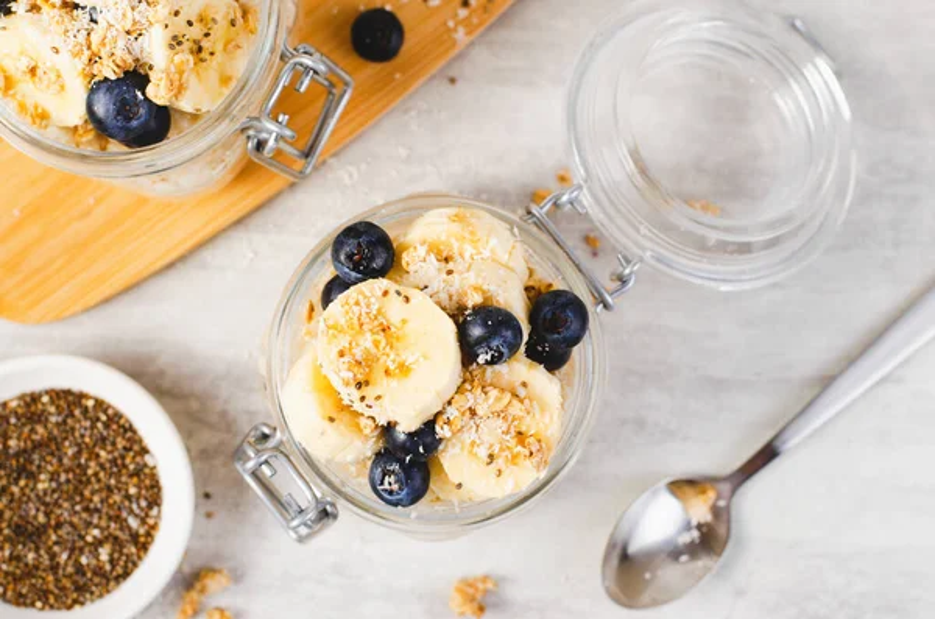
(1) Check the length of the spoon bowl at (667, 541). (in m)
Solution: 0.045 metres
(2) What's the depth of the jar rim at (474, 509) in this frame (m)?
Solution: 0.313 metres
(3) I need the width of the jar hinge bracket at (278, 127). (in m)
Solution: 0.018 metres
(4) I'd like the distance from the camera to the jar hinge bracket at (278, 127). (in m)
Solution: 0.324 metres
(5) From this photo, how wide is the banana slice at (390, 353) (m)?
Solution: 0.031 metres
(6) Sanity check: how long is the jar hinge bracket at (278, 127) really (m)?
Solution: 0.030 metres
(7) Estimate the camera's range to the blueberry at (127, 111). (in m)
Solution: 0.296 metres
